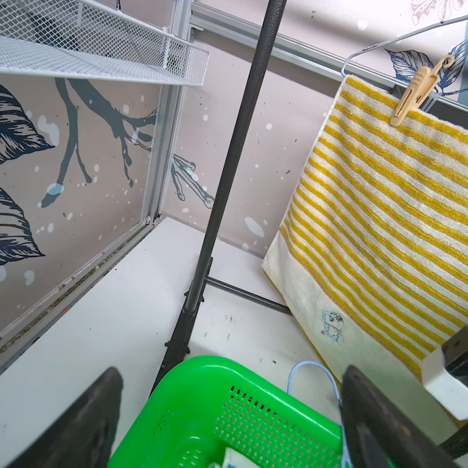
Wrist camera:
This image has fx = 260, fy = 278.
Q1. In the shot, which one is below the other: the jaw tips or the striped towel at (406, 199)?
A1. the jaw tips

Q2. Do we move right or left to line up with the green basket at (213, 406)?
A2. left

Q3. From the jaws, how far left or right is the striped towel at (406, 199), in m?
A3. right by 0.201 metres

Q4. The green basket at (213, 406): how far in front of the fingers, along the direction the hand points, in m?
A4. 0.119 metres

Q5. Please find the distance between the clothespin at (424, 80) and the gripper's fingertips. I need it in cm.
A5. 33.7 centimetres

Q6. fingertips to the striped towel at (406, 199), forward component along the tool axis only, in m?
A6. 0.217 metres

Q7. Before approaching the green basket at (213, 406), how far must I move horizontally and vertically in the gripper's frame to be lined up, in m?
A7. left by 0.018 metres, down by 0.216 metres

